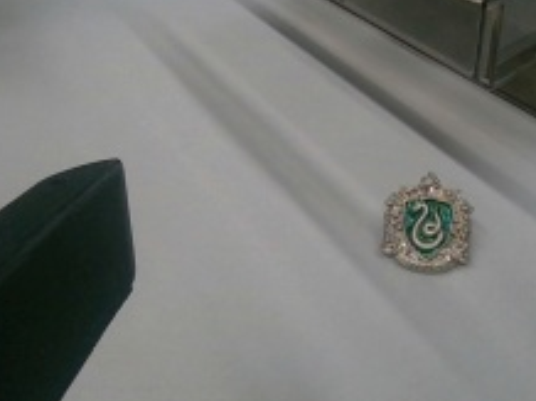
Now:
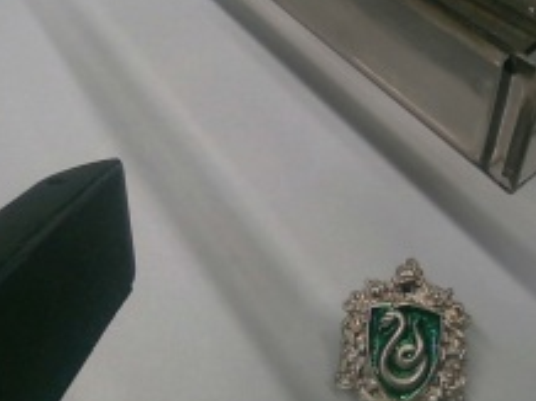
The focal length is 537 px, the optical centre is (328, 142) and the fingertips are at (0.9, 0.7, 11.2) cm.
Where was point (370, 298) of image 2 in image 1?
[404, 196]
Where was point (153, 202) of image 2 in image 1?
[243, 154]
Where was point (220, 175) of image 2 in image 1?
[290, 137]
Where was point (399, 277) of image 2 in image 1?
[423, 183]
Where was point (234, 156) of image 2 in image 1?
[300, 125]
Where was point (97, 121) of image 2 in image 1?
[197, 104]
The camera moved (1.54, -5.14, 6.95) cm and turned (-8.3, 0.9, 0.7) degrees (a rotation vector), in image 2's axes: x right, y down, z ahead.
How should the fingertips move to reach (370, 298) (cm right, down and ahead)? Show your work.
In image 1: (404, 196)
Lens distortion: small
With the camera's turn undone = (404, 196) rotated by (8.3, -0.9, -0.7) degrees = (395, 117)
Disparity in y = 117 - 298 = -181 px
Pixels from centre = 117 - 142 = -25 px
Depth = (focal length × move down - pixels from centre × move ahead) / disparity = (537 × (-5.14) - (-25) × 6.95) / (-181) = (-2760.18 - (-173.75)) / (-181) = -2586.43 / (-181) = 14.3 cm
Right of the camera = (x - centre x) × depth / focal length = (370 - 328) × 14.3 / 537 = 1.1 cm
Down from the camera = (y - centre y) × depth / focal length = (298 - 142) × 14.3 / 537 = 4.2 cm
From the fingertips = (right, down, depth) - fingertips = (1.1, 4.2, 14.3) - (0.9, 0.7, 11.2) = (0.2, 3.5, 3.1) cm
Would closing now pinch that exact spot? no
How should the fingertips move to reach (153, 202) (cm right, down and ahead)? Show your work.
In image 1: (243, 154)
Lens distortion: small
With the camera's turn undone = (243, 154) rotated by (8.3, -0.9, -0.7) degrees = (233, 77)
Disparity in y = 77 - 202 = -125 px
Pixels from centre = 77 - 142 = -65 px
Depth = (focal length × move down - pixels from centre × move ahead) / disparity = (537 × (-5.14) - (-65) × 6.95) / (-125) = (-2760.18 - (-451.75)) / (-125) = -2308.43 / (-125) = 18.5 cm
Right of the camera = (x - centre x) × depth / focal length = (153 - 328) × 18.5 / 537 = -6.0 cm
Down from the camera = (y - centre y) × depth / focal length = (202 - 142) × 18.5 / 537 = 2.1 cm
From the fingertips = (right, down, depth) - fingertips = (-6.0, 2.1, 18.5) - (0.9, 0.7, 11.2) = (-6.9, 1.4, 7.3) cm
Would closing now pinch that exact spot? no
